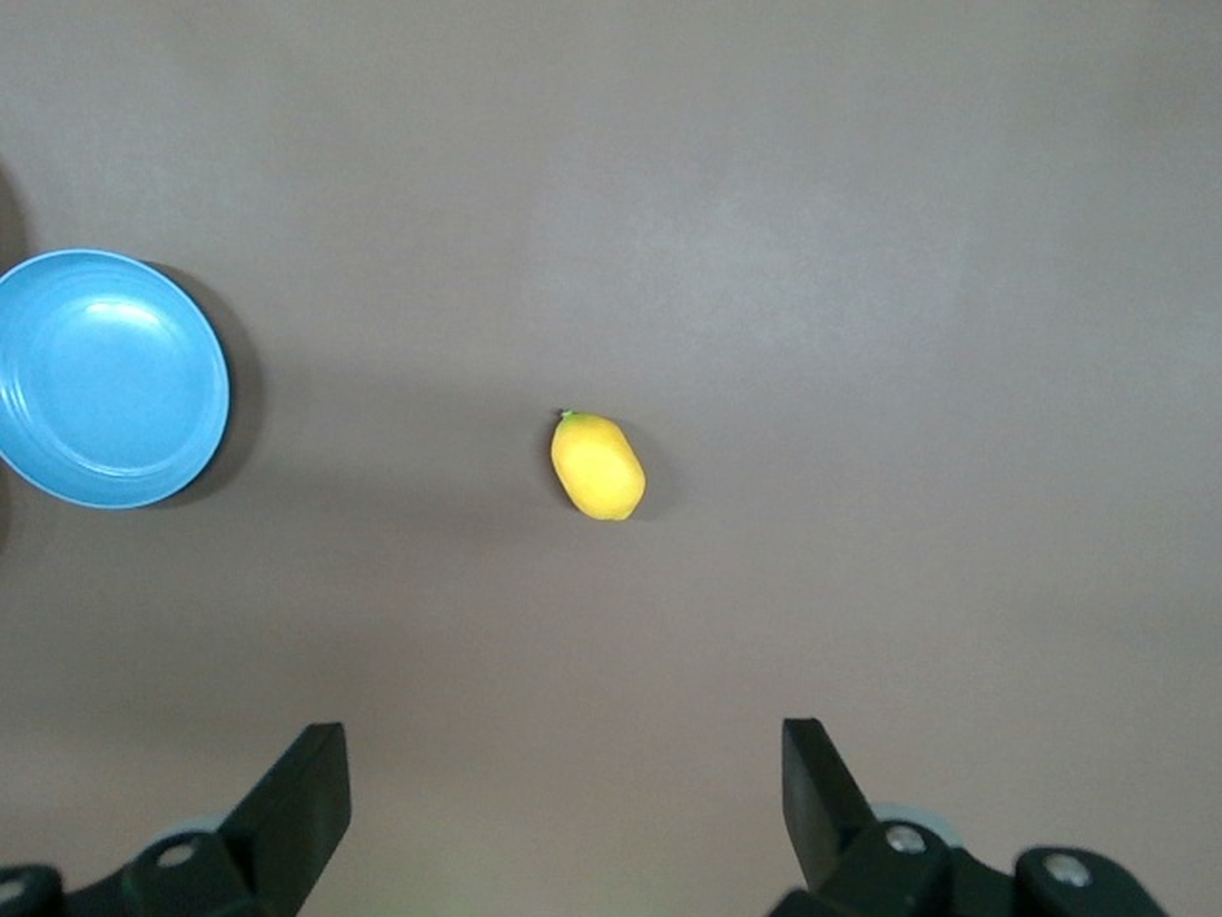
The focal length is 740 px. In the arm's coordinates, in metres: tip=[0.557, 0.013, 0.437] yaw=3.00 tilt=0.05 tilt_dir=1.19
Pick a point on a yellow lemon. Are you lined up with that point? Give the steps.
Yellow lemon: pixel (600, 472)
Going straight down, the gripper lands at: (602, 457)
Gap right in the image ≈ -0.002 m
Gap up in the image ≈ -0.010 m
Image right, in the arm's axes = (cos(yaw), sin(yaw)) = (cos(3.00), sin(3.00)) = (-0.990, 0.141)
Image up, in the arm's axes = (-sin(yaw), cos(yaw)) = (-0.141, -0.990)
Move = gap right × image right + gap up × image up = -0.002 × (-0.990, 0.141) + (-0.010) × (-0.141, -0.990) = (0.003, 0.010) m
Goal = tip + move = (0.557, 0.013) + (0.003, 0.010) = (0.560, 0.023) m
Distance to move = √(0.003² + 0.010²) = 0.010 m
Lined up (within 0.02 m)? 0.010 < 0.02, so yes
